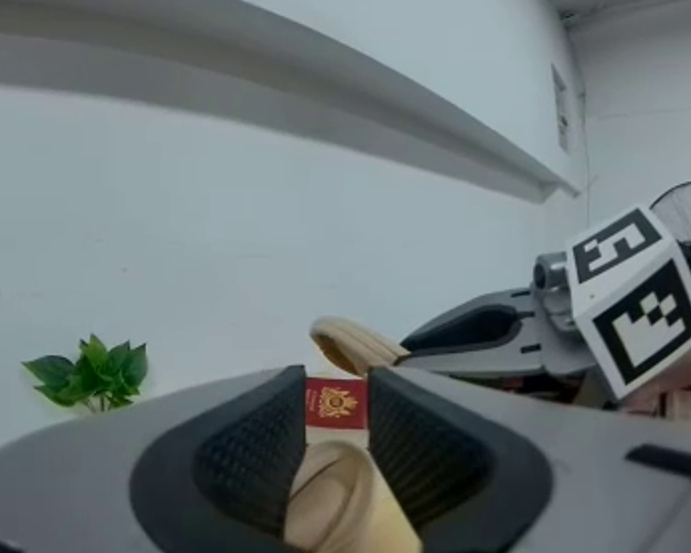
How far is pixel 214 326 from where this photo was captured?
597 millimetres

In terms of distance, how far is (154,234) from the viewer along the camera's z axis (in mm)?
491

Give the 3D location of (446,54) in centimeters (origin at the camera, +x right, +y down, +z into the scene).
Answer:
(30.4, -63.5, 70.4)

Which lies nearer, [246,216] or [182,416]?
[182,416]

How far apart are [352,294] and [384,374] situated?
711 mm

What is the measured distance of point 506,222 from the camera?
1441 mm

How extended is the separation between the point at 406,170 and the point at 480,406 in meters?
0.893

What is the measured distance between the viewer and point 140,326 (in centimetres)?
50.4

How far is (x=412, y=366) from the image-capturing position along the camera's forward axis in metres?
0.211

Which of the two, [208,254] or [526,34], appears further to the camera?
[526,34]

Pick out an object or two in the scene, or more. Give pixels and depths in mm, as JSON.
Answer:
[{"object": "lid", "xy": [356, 346], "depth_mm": 241}, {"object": "box", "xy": [336, 404], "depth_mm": 591}]

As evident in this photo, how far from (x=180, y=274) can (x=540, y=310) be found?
565mm

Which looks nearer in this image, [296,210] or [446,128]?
[296,210]

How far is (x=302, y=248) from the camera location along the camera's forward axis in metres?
0.698

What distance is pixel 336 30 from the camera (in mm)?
465

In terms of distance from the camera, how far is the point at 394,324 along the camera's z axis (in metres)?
0.960

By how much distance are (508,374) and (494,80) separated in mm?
1179

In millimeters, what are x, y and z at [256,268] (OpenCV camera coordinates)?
(-191, -14, 634)
